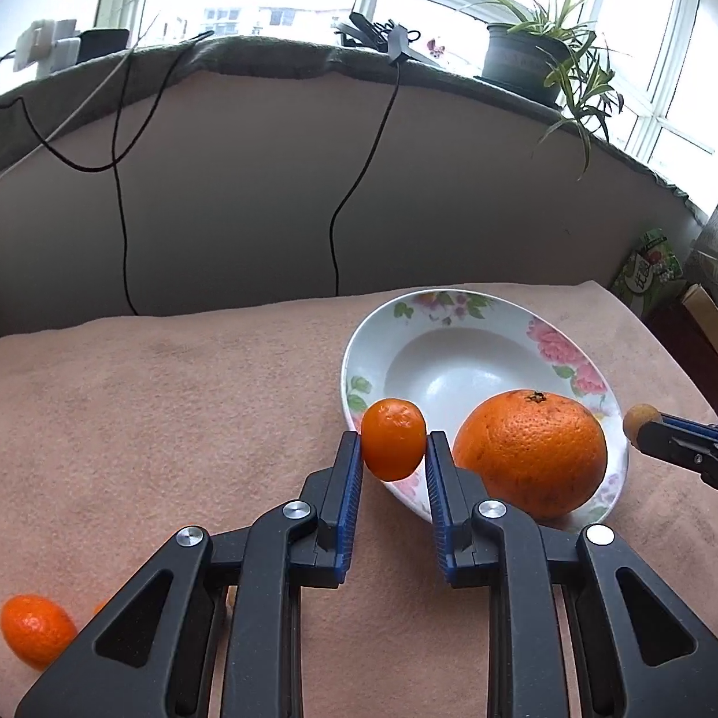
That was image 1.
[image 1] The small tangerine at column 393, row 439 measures 0.02 m across.
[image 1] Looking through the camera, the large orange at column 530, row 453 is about 0.12 m away.
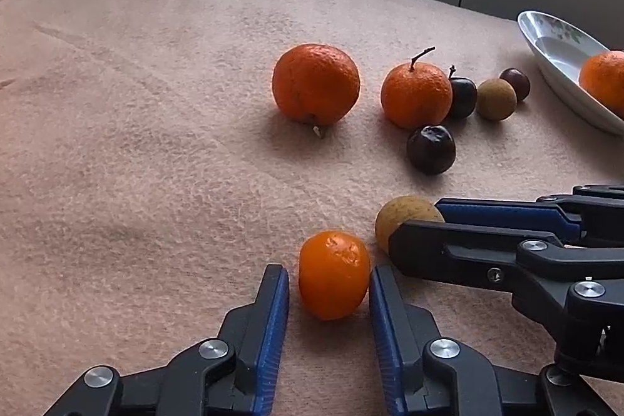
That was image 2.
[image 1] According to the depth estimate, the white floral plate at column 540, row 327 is 0.25 m from the camera.
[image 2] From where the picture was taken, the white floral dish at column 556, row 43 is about 0.32 m away.
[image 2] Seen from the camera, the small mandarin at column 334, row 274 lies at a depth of 0.11 m.
